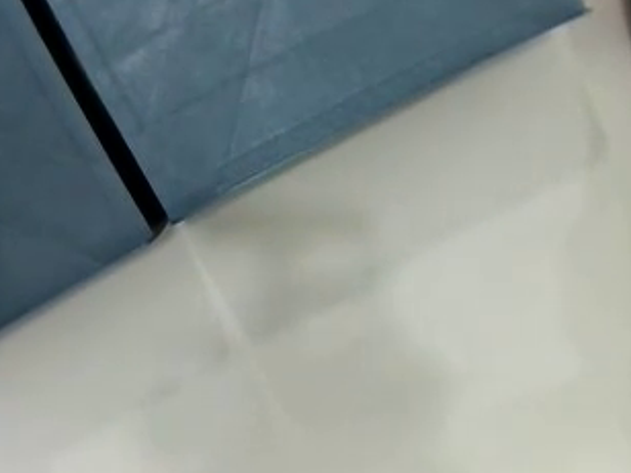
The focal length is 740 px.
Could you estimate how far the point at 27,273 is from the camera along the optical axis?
0.32 meters

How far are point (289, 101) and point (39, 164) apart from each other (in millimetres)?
112

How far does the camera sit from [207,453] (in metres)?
0.37

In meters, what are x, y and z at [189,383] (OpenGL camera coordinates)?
(-0.065, -0.075, -0.375)

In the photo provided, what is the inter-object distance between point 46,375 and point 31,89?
0.16m

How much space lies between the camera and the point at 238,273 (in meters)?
0.38

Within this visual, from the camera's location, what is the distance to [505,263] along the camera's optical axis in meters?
0.38

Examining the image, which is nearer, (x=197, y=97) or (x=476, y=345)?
(x=197, y=97)

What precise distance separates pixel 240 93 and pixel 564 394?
8.84 inches

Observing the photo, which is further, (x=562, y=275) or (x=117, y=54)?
(x=562, y=275)

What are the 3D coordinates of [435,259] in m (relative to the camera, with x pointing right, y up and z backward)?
(0.061, -0.011, -0.377)

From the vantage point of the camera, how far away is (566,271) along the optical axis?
0.38 m

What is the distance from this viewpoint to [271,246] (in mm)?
379

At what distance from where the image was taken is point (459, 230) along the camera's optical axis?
14.88 inches

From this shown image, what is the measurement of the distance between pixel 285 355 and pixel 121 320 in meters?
0.09

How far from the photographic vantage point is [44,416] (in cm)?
37.5

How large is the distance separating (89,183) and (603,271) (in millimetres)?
261

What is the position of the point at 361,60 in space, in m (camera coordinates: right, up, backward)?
(0.020, 0.077, -0.318)

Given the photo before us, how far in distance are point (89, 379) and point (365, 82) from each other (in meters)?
0.21

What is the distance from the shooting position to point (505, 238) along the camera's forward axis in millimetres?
377

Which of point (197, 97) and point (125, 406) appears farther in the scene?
point (125, 406)
